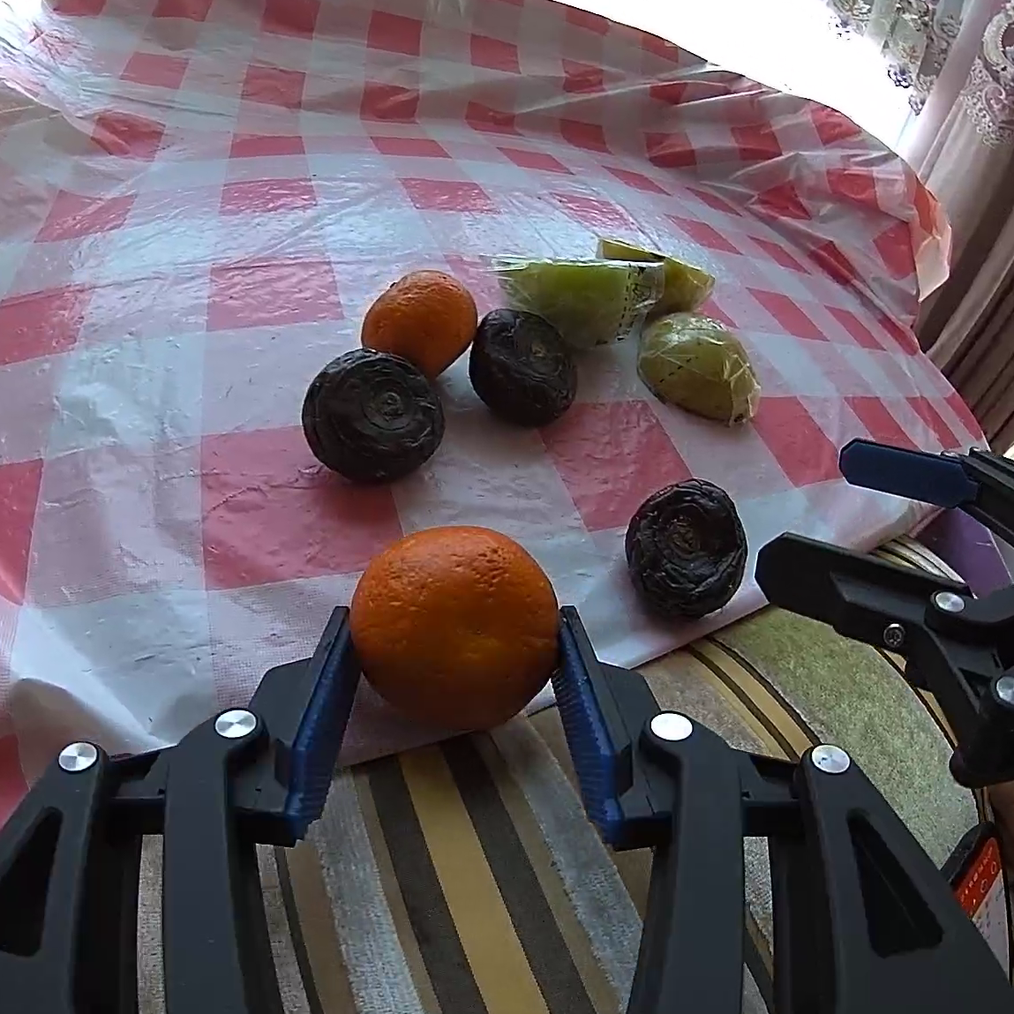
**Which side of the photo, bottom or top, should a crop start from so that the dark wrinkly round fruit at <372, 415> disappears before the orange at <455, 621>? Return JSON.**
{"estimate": "top"}

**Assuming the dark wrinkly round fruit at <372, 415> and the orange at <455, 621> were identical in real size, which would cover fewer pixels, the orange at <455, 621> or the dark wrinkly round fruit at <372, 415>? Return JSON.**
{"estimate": "the dark wrinkly round fruit"}

